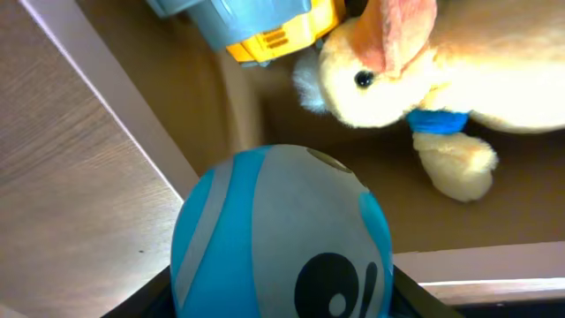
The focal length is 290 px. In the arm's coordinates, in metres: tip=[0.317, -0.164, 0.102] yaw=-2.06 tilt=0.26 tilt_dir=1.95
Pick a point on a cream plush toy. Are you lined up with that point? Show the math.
Cream plush toy: pixel (471, 64)
Spot straight below the gripper: (312, 110)
Error right in the picture ≈ 0.060 m
Error up in the picture ≈ 0.050 m
Picture right, in the arm's axes = (cos(yaw), sin(yaw)) = (cos(-2.06), sin(-2.06)) = (-0.470, -0.883)
Picture up, in the arm's axes = (-sin(yaw), cos(yaw)) = (0.883, -0.470)
Move = error right * picture right + error up * picture up = 0.060 * (-0.470, -0.883) + 0.050 * (0.883, -0.470) = (0.016, -0.076) m
Goal = tip + move = (0.317, -0.164) + (0.016, -0.076) = (0.333, -0.240) m
Length of the move = sqrt(0.016^2 + (-0.076)^2) = 0.078 m
Lined up (within 0.02 m)? 0.078 >= 0.02, so no
